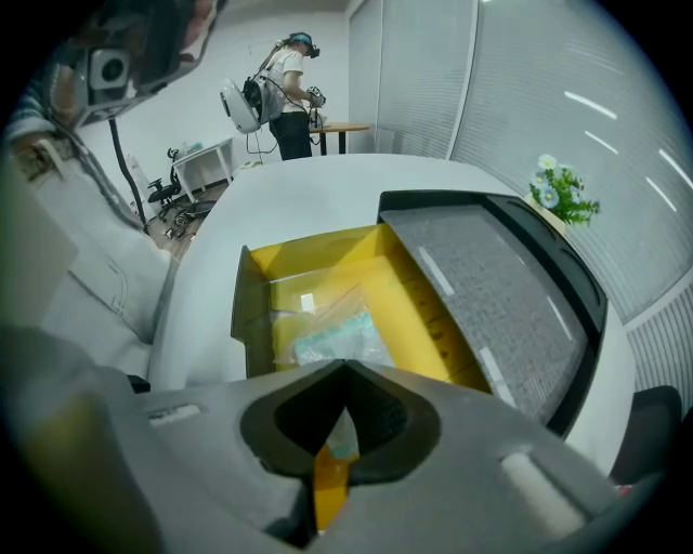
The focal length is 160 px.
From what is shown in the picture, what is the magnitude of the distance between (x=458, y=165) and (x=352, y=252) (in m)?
0.74

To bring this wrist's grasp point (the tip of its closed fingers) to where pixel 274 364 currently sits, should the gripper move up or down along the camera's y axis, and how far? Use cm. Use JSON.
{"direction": "down", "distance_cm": 2.5}

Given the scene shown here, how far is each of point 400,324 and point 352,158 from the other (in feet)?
1.70

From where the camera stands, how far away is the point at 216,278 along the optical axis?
17.3cm

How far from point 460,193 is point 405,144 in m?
1.42

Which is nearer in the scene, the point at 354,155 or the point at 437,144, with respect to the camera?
the point at 354,155

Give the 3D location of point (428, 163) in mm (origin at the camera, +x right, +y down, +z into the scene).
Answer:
(281, -394, 468)

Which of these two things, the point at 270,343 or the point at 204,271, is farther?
the point at 204,271

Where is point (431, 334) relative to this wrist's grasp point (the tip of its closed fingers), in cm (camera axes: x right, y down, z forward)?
(8.1, -0.2, 2.3)

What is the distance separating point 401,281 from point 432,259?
6.0cm

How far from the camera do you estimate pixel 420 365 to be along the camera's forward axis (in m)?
0.12

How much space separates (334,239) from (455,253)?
0.10m

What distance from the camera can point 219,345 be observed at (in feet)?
0.41

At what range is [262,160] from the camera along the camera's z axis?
2113 millimetres

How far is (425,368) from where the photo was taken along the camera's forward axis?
0.11 m

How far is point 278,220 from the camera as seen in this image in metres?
0.24

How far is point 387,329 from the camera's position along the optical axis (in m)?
0.13

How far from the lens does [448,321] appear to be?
13.5 cm

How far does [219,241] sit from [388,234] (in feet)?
0.81

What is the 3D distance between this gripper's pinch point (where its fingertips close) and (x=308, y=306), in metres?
0.06

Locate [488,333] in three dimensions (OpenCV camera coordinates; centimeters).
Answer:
(8.1, 3.3, 7.3)

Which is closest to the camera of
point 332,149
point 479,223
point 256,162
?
point 479,223

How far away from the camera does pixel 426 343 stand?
0.13 m

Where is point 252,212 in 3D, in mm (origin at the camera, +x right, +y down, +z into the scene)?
(-171, -116, 260)

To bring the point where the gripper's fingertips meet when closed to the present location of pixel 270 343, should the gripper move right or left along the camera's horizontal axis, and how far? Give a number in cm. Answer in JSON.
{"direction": "left", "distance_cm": 5.8}

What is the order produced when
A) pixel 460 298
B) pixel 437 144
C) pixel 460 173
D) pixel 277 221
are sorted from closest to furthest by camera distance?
1. pixel 460 298
2. pixel 277 221
3. pixel 460 173
4. pixel 437 144

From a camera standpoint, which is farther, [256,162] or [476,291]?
[256,162]
